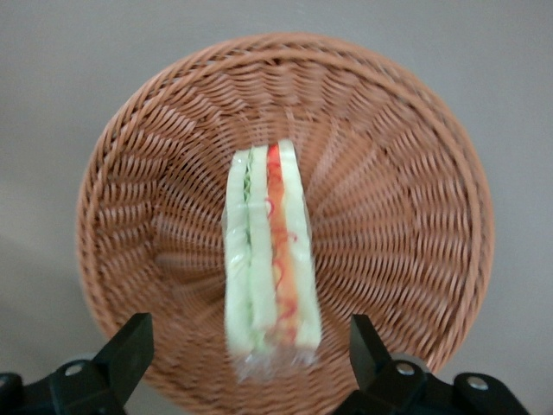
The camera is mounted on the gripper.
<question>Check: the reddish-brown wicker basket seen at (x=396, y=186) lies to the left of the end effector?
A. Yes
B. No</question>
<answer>B. No</answer>
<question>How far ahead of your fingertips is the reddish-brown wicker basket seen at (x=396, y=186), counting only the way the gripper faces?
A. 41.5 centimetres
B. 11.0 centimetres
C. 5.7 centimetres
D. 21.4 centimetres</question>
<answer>B. 11.0 centimetres</answer>
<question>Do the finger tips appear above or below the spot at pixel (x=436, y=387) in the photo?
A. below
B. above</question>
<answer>B. above</answer>
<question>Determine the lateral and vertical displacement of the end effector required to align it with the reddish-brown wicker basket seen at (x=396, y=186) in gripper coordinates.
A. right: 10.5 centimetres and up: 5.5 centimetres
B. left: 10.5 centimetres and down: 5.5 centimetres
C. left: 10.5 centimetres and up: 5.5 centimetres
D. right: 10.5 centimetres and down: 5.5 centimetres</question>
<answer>A. right: 10.5 centimetres and up: 5.5 centimetres</answer>
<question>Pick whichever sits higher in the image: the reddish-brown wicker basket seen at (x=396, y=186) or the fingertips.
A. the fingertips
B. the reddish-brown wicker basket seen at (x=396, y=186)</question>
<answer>B. the reddish-brown wicker basket seen at (x=396, y=186)</answer>
